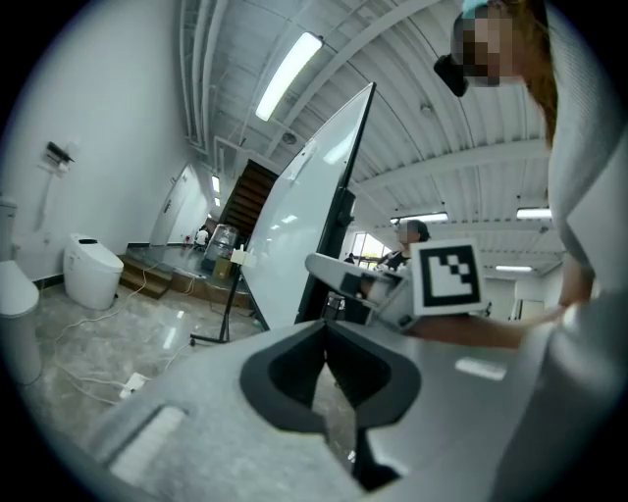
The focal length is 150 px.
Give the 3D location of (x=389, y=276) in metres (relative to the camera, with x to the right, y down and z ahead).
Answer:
(0.067, 0.026, 0.130)

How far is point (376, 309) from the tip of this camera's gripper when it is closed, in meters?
0.043

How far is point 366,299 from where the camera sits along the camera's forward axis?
0.137m

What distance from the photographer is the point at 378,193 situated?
2.618m

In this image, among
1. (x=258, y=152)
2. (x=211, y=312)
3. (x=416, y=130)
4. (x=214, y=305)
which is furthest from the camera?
(x=258, y=152)

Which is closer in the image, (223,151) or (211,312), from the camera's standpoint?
(211,312)

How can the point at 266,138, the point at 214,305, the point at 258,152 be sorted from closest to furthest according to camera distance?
1. the point at 214,305
2. the point at 266,138
3. the point at 258,152

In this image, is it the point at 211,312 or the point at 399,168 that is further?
the point at 399,168

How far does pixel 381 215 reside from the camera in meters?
3.269

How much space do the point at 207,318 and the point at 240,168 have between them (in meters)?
3.022

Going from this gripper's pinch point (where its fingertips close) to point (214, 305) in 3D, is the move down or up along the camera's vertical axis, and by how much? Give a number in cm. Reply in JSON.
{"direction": "down", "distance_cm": 76.1}

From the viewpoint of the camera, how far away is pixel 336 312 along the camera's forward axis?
298.6cm

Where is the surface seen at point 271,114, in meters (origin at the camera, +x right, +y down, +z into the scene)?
(-0.523, -1.521, 1.277)

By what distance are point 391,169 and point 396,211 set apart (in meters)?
1.222

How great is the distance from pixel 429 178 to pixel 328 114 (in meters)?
1.685

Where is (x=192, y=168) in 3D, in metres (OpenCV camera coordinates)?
(-2.946, -1.915, 2.607)

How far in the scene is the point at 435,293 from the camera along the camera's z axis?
9.4 centimetres

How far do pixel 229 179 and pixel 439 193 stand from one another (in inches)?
183.15

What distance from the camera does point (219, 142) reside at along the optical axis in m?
2.001

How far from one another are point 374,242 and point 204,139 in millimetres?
4443

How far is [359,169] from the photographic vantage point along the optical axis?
7.240ft

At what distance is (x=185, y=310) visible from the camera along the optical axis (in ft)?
4.386

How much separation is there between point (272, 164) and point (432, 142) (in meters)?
2.490

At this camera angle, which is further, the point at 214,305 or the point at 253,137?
the point at 253,137

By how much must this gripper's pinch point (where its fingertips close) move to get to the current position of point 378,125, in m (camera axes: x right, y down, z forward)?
(0.699, -1.502, 1.254)

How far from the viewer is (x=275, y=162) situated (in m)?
2.470

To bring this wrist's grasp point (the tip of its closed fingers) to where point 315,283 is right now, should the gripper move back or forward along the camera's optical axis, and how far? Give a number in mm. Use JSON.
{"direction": "forward", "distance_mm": 105}
